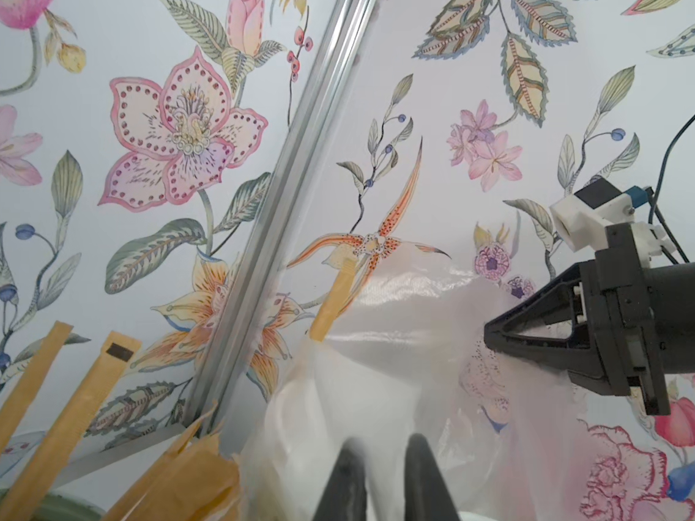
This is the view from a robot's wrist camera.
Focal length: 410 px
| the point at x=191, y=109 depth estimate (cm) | 39.6 |
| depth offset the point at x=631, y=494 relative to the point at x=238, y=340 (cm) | -16.9 |
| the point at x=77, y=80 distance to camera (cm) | 31.3 |
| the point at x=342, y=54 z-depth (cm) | 49.7 |
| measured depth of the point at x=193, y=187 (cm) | 43.2 |
